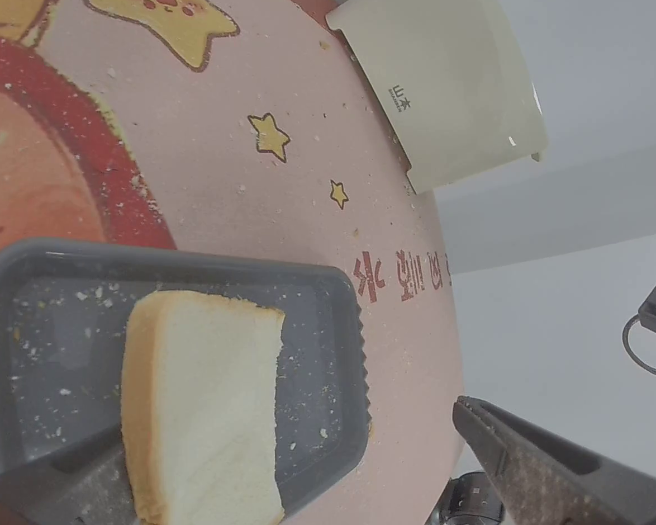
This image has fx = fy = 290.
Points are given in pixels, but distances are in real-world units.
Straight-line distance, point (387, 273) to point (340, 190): 8.0 cm.
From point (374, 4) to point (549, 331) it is 92.2 cm.
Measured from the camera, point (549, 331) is 73.5 cm away.
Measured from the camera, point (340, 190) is 19.9 cm away.
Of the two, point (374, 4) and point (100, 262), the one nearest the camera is point (100, 262).
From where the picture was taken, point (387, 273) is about 23.6 cm away.
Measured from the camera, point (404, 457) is 21.0 cm away.
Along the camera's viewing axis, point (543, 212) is 74.4 cm out.
